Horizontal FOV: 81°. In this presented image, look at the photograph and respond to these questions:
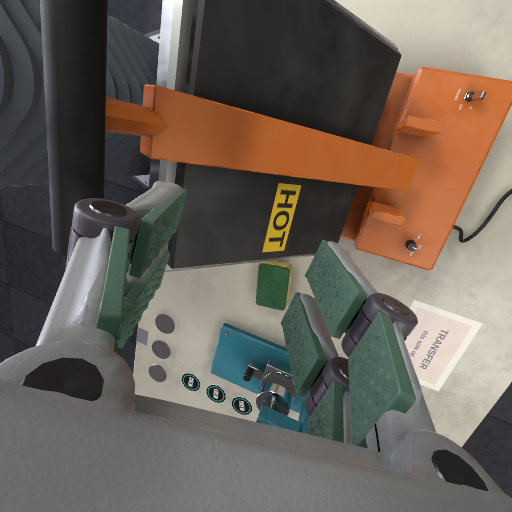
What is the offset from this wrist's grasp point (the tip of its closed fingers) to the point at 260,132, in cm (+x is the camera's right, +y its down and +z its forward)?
(1.1, -10.0, 8.9)

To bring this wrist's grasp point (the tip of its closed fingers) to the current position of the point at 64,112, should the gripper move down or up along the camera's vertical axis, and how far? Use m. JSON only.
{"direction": "up", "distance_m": 0.071}

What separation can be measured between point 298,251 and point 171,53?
0.705ft

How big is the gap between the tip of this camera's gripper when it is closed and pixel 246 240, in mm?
155

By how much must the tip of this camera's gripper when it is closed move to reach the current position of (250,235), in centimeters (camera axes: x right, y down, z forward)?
(0.2, -2.9, 15.3)

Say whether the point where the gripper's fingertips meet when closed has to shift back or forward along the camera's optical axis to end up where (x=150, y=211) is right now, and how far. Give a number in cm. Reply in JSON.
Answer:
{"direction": "back", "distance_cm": 3.7}

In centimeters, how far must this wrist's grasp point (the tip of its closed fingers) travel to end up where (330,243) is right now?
4.4

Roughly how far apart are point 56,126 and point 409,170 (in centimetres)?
36.2

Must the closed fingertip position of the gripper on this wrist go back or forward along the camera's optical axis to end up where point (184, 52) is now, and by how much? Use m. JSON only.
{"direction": "forward", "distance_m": 0.067}

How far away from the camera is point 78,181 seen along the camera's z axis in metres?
0.140

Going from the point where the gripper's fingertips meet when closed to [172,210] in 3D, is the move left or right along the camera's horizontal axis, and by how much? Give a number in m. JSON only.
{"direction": "left", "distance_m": 0.022}

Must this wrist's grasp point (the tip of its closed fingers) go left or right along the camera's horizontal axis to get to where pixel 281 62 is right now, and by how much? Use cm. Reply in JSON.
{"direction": "right", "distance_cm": 2.7}

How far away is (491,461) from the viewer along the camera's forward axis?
58.02 inches

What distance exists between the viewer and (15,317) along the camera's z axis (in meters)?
2.287

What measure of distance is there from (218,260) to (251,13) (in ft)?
0.601

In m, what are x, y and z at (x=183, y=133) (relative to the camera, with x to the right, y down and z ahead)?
(-0.045, -0.076, 0.186)

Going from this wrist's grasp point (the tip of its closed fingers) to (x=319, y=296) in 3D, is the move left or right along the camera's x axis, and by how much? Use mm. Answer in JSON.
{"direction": "right", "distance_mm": 34}

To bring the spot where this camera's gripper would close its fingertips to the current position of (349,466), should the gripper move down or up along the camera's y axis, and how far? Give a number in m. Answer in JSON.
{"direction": "down", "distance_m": 0.017}

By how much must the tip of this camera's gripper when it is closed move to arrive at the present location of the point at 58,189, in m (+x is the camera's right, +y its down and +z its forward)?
(-0.085, -0.041, 0.011)

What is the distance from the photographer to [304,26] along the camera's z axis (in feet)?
0.735
